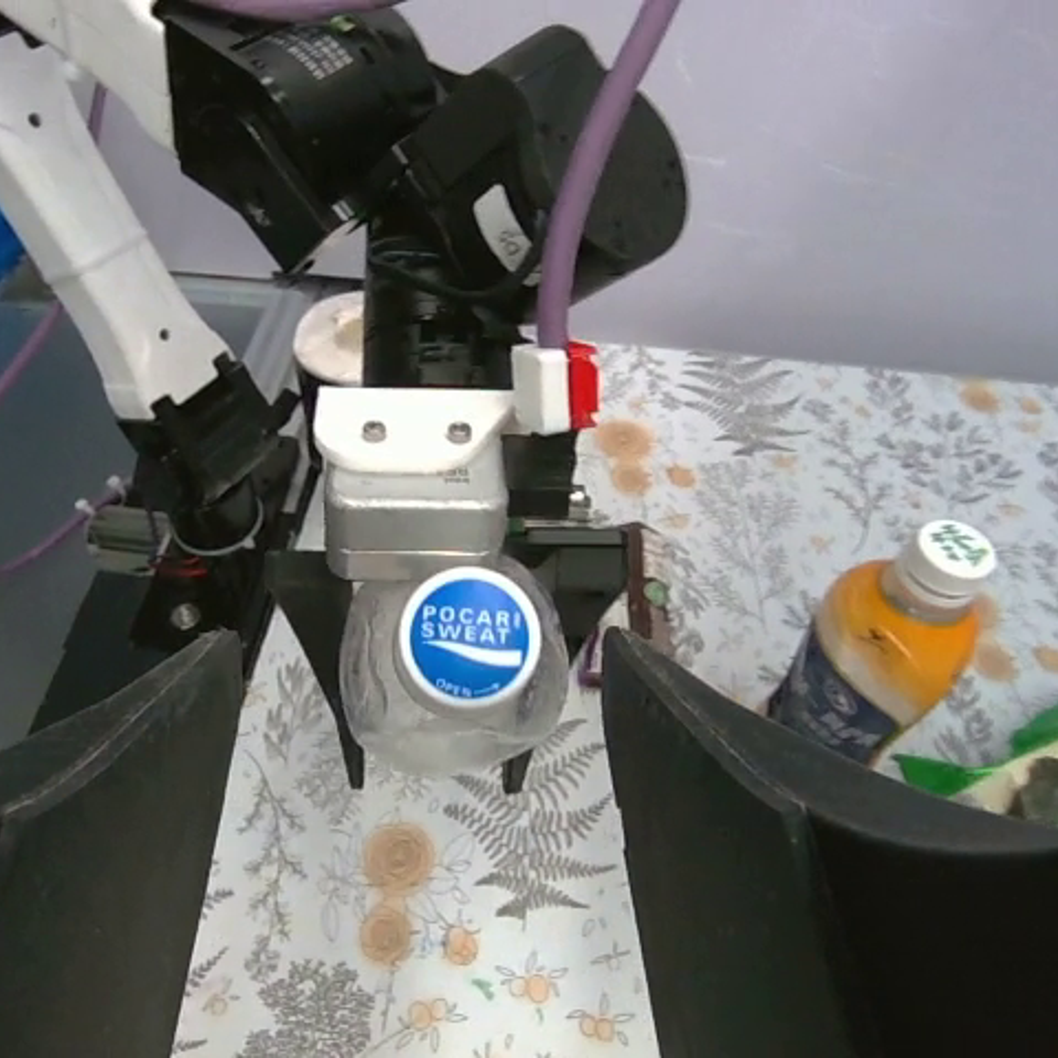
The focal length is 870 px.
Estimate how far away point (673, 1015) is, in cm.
10.6
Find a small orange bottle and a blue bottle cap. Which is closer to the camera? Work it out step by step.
Small orange bottle: at (891, 640), depth ≈ 34.8 cm
Blue bottle cap: at (468, 627), depth ≈ 17.3 cm
Comparison: 17.3 < 34.8
Closer to the camera: blue bottle cap
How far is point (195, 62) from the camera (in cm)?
26.8
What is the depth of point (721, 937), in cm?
8.8
